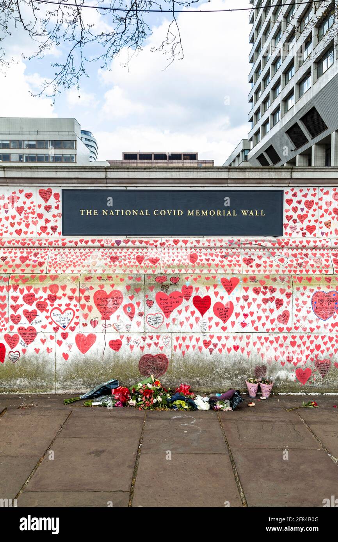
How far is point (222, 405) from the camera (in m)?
5.234
